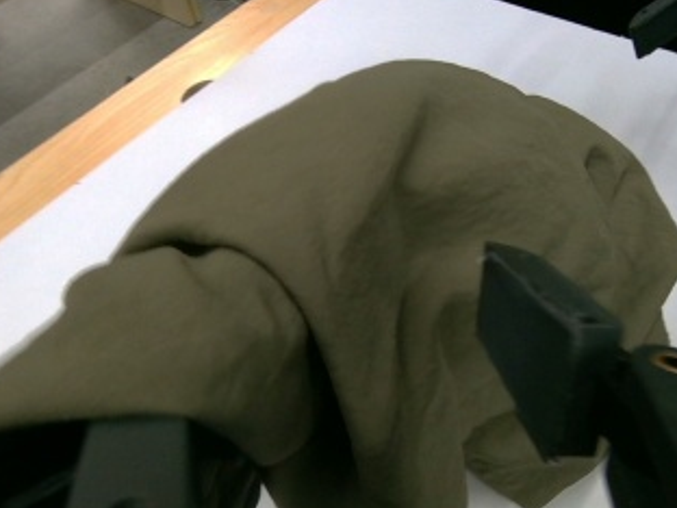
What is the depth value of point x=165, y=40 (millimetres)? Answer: Around 1556mm.
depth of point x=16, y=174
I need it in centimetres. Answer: 40.9cm or so.
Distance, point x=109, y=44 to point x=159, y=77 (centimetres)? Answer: Around 135.8cm, point to point.
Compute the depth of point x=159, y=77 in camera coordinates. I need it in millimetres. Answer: That's 470mm.
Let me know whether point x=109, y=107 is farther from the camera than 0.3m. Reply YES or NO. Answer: YES
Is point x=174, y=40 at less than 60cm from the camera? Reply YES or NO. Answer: NO
